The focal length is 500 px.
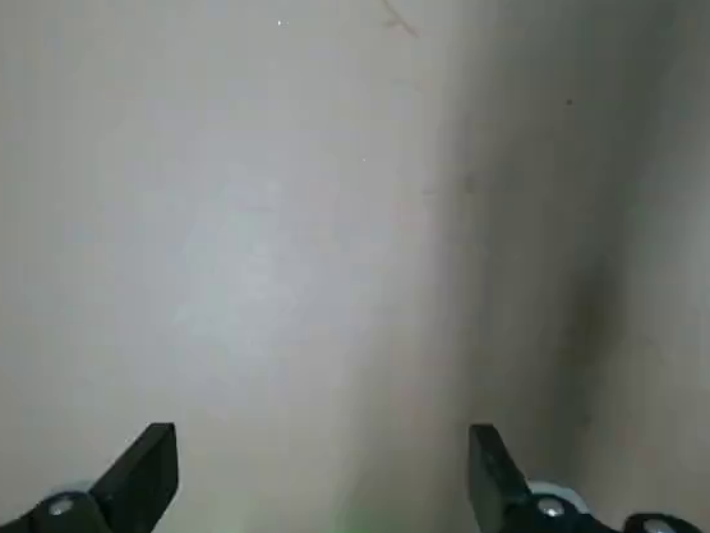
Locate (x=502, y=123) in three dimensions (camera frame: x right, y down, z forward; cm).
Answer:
(16.6, -16.1, 55.7)

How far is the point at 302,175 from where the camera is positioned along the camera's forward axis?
0.577 metres

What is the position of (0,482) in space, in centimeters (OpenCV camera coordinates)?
(-49.9, 30.4, 68.6)

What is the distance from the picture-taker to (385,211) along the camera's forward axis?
1.914ft

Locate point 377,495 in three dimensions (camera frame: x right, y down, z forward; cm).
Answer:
(3.1, 31.2, 67.1)

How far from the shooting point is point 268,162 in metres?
0.574

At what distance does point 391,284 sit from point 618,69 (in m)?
0.346

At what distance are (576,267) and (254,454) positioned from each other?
477mm

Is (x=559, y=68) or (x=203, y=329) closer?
(x=559, y=68)

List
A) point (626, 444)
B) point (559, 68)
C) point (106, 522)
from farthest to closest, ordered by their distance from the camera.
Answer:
point (626, 444) → point (559, 68) → point (106, 522)

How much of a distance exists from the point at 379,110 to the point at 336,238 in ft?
0.506

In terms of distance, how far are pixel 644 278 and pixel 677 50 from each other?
0.253 metres

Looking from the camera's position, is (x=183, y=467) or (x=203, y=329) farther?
(x=183, y=467)

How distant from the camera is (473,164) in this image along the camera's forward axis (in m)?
0.568

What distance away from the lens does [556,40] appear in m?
0.536

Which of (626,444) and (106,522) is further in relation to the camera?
(626,444)

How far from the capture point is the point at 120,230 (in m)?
0.598

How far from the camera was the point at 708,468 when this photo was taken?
0.646m

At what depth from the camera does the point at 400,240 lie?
0.591 m

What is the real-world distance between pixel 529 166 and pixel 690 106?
0.603ft

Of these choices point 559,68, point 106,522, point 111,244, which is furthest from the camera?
point 111,244

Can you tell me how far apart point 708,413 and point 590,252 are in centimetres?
27.0

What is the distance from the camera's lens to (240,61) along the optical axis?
1.805ft
